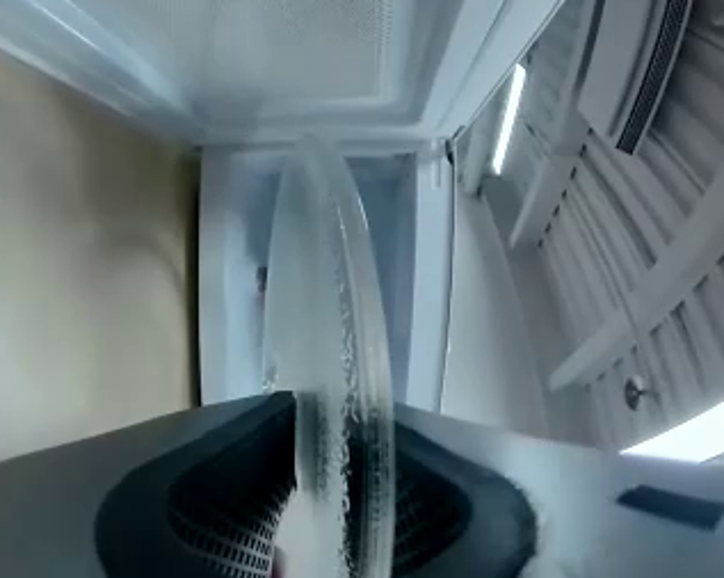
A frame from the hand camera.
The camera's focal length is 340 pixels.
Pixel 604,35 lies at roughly 184.6 cm from the camera.
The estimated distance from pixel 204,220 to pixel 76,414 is 20.1 cm.
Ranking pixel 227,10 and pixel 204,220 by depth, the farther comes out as pixel 204,220.
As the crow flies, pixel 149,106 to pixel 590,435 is 372.3 cm.
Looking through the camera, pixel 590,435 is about 283.3 cm away.
